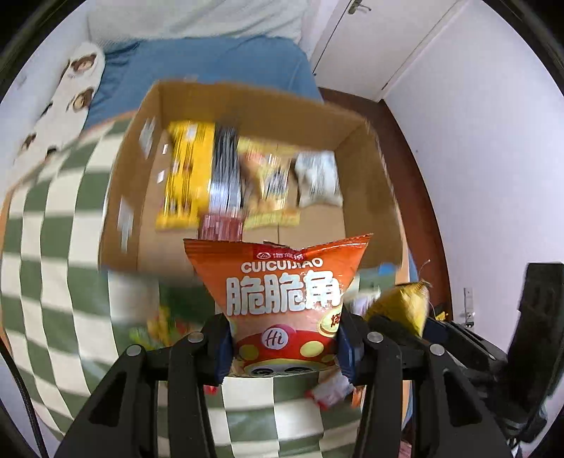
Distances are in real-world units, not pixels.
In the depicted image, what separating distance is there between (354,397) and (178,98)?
1.815 feet

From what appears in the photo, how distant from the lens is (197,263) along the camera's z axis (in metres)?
0.09

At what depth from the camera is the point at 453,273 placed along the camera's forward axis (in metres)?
1.42

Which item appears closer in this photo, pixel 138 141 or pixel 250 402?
pixel 138 141

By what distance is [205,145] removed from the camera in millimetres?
258

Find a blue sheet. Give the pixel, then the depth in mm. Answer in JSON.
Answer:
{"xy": [211, 63], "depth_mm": 793}

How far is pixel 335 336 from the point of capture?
86 millimetres

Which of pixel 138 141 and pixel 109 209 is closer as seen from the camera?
pixel 109 209

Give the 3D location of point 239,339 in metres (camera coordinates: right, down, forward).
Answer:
(-0.018, 0.041, 0.081)

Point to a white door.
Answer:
(370,46)

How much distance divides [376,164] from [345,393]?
38.2 cm

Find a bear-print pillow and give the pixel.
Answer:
(67, 98)

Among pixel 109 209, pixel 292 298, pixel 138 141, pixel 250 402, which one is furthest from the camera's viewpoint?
pixel 250 402

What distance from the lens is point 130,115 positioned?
29.0 centimetres

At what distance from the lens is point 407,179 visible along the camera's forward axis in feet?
5.34

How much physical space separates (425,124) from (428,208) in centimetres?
77.1

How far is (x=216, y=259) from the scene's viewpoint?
8.7 centimetres

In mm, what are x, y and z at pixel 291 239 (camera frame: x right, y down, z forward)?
(11, 0, 317)

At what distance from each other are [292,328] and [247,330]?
18mm

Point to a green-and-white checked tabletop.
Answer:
(53, 246)

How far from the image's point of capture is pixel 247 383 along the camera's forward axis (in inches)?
10.34
